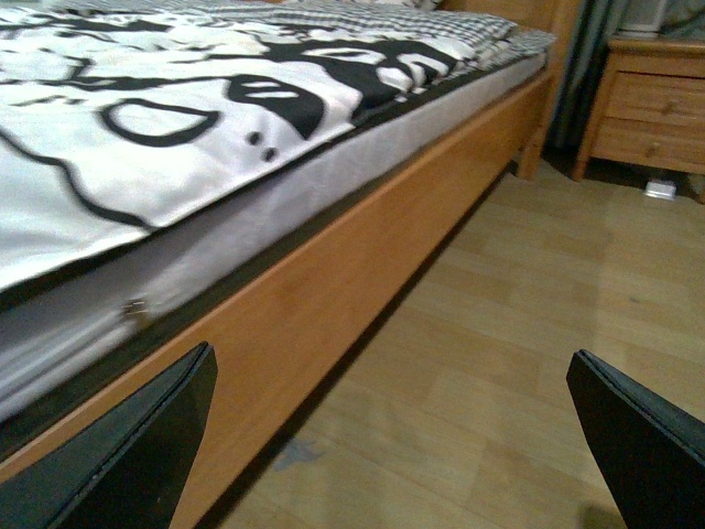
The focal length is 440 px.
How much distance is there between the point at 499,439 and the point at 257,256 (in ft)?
1.75

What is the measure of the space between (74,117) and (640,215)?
1.43m

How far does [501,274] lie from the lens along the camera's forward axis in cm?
101.2

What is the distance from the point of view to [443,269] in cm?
102.3

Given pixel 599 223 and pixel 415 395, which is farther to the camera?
pixel 599 223

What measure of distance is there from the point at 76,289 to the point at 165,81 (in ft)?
0.69

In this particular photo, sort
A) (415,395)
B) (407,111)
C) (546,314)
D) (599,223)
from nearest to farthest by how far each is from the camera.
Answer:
(407,111)
(415,395)
(546,314)
(599,223)

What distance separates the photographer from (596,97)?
1.43m

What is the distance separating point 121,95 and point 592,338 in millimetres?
892

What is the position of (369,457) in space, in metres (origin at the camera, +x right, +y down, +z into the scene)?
(0.026, 0.273, 0.641)

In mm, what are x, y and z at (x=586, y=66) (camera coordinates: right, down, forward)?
(847, -737, 1573)

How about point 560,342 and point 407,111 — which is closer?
point 407,111

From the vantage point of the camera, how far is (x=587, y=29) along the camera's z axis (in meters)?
1.53

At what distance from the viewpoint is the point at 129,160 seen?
0.23 m

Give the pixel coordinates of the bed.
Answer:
(364, 254)

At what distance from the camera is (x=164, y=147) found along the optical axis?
245 millimetres

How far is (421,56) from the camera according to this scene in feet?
1.89

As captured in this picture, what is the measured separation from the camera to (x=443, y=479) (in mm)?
613
